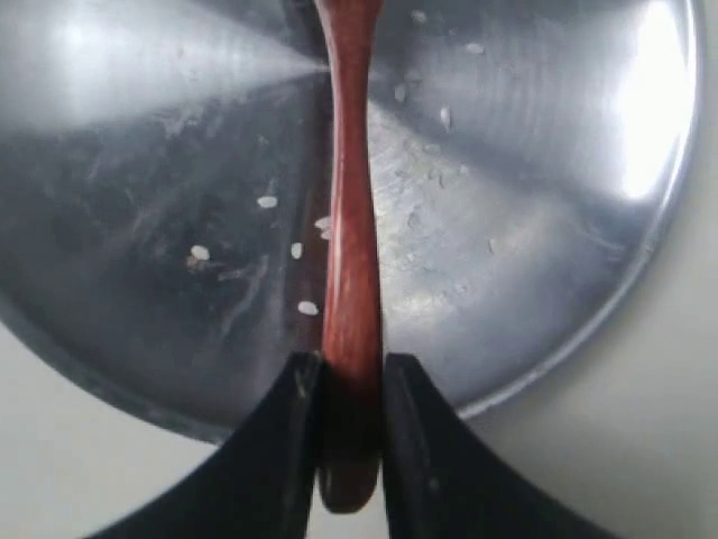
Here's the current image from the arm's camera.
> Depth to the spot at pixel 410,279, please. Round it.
16 centimetres
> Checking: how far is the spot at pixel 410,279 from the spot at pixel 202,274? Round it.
6 centimetres
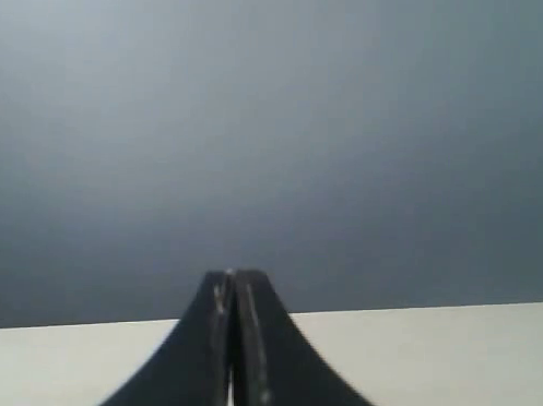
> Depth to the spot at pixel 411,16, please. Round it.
80 centimetres
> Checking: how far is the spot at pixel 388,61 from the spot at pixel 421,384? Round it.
47 centimetres
